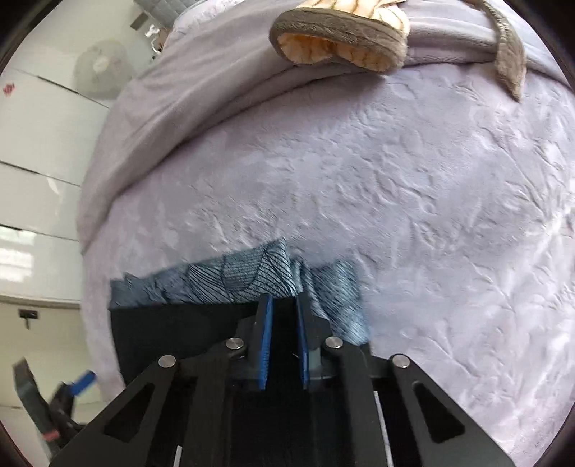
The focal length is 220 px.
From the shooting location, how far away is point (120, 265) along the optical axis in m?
0.26

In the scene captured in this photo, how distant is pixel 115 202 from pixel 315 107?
36.1 cm

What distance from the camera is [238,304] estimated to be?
128 mm

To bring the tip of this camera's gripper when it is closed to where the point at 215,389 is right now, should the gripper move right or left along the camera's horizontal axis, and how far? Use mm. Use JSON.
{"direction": "left", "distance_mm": 22}

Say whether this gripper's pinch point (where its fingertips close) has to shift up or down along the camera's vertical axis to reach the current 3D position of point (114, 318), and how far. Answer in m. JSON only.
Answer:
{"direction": "down", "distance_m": 0.034}

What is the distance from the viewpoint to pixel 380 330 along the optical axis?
12.9cm

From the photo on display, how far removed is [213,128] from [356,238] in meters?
0.20

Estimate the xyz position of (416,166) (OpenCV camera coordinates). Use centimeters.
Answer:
(9.7, -5.7, 13.3)

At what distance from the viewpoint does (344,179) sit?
0.15m

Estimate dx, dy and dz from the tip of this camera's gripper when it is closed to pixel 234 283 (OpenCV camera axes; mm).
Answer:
(-31, -12, 3)

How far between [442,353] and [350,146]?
0.17m

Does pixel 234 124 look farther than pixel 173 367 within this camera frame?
Yes

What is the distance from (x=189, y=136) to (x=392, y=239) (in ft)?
0.82

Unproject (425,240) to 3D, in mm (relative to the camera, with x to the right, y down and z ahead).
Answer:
(93, -3, 123)

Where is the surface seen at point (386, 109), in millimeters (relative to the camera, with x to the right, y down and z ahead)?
(89, -117, 149)

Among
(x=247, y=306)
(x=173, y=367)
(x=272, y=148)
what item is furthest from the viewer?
(x=272, y=148)

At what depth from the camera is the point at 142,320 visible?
0.15 meters

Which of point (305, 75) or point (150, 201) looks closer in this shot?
point (305, 75)

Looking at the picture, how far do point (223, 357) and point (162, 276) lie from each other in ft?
0.37

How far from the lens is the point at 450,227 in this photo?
117 millimetres

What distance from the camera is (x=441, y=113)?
0.425 feet

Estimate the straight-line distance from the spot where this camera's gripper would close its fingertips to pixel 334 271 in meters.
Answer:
0.04

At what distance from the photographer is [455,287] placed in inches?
4.37

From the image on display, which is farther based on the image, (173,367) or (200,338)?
(200,338)

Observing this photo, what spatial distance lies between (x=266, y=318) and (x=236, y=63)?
0.783ft

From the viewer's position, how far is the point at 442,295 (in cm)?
11.4

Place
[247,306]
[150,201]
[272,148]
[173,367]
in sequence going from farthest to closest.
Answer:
[150,201], [272,148], [247,306], [173,367]
